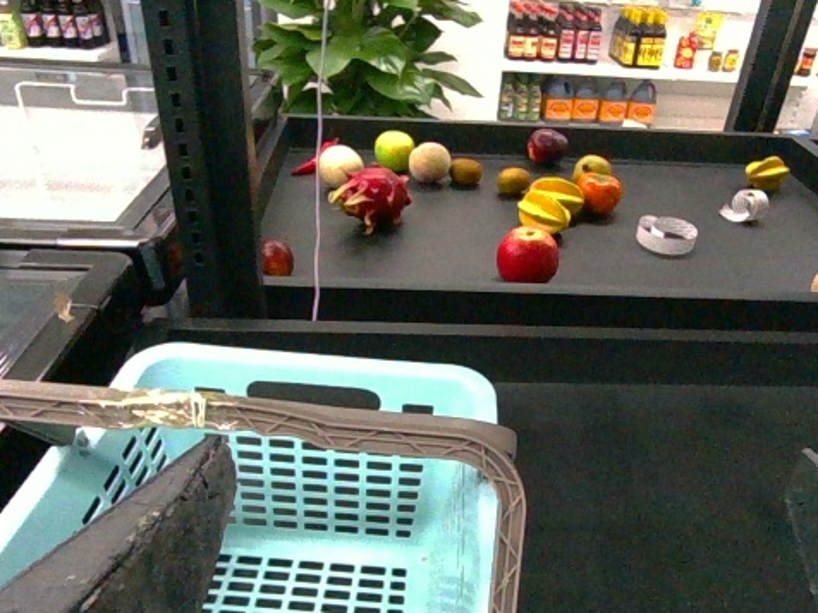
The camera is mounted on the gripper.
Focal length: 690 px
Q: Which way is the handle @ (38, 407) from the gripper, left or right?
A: left
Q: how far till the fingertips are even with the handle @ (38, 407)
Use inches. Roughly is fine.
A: ~7 inches
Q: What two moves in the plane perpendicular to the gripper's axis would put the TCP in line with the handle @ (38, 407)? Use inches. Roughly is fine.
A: left by 8 inches; down by 5 inches
